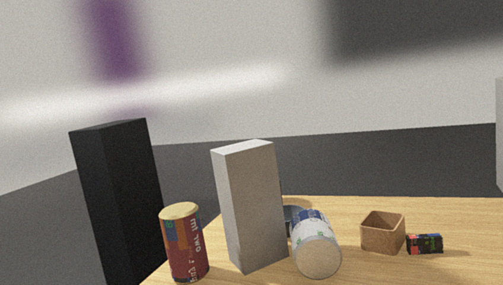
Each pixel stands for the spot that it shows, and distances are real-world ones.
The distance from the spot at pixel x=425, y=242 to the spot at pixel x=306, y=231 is 194 millimeters.
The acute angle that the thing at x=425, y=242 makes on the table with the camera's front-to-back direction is 80°.
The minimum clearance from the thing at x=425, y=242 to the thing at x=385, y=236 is 10 millimeters.
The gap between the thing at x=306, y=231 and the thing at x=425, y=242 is 113 millimeters.
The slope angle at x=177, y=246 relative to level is 90°.
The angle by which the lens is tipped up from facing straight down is 79°.
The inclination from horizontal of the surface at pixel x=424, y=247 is 90°.
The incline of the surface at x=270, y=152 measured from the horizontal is 90°.
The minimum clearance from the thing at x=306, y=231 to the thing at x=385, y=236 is 45 millimeters.
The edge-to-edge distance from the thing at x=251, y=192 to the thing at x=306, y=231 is 6 millimeters.
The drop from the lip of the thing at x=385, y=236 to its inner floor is 41 millimeters.
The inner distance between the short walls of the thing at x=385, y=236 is 67 millimeters.
